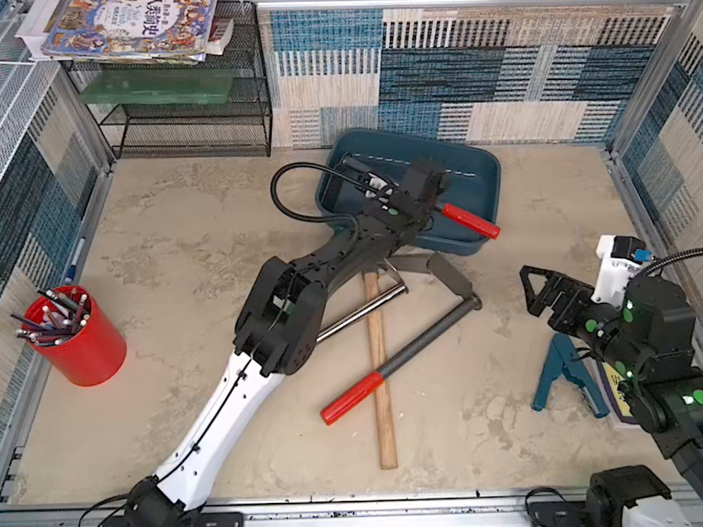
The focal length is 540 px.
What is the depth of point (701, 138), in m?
0.993
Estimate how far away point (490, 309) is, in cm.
97.7
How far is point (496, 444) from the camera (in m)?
0.835
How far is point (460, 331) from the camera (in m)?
0.952
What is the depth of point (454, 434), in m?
0.847
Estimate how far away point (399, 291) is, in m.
0.961
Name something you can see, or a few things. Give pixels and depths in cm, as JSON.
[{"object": "green board on shelf", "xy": [112, 85], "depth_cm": 101.2}, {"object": "black wire shelf rack", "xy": [231, 129], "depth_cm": 121.6}]
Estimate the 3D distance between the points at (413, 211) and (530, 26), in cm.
47.8
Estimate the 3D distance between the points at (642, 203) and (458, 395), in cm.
64.7
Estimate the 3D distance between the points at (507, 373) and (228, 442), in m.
0.483
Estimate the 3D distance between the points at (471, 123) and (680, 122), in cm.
41.0
